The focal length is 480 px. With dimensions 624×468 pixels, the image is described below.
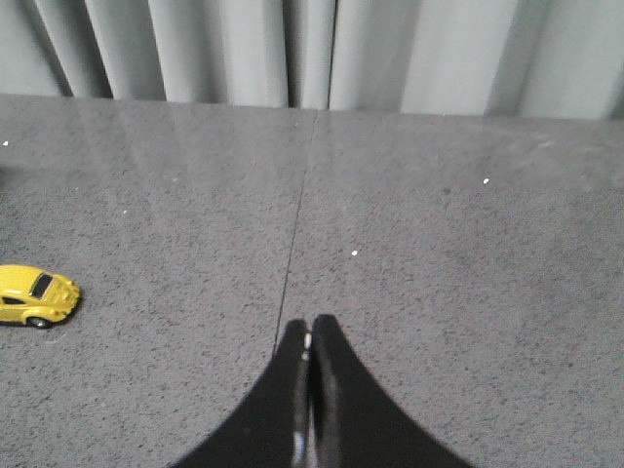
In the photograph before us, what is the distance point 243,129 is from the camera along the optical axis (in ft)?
2.191

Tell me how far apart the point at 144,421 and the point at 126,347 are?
0.071 m

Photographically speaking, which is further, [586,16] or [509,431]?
[586,16]

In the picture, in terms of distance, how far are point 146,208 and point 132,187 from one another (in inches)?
1.86

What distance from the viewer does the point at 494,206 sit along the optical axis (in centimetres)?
53.6

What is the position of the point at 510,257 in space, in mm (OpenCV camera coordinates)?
(198, 35, 476)

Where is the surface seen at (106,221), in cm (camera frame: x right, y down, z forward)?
(-21.7, -0.1, 51.9)

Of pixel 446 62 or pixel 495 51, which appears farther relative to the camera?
pixel 446 62

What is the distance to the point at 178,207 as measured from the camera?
53.7cm

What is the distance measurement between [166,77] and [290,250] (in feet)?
1.253

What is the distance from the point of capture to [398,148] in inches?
24.73

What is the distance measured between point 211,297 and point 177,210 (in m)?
0.138

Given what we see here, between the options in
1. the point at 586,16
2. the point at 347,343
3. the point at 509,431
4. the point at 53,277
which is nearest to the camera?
the point at 347,343

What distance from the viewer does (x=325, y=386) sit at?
84 mm

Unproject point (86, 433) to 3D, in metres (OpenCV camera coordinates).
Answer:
(-0.158, 0.150, 0.345)

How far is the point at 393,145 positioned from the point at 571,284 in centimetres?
27.7

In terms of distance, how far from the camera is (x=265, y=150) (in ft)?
2.053

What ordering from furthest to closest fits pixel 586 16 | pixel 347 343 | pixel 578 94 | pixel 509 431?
pixel 578 94, pixel 586 16, pixel 509 431, pixel 347 343

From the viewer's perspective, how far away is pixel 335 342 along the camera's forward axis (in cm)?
9.8

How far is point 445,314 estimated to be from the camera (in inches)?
16.67

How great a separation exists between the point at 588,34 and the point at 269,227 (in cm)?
49.9

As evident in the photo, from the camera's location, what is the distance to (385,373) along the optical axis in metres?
0.380
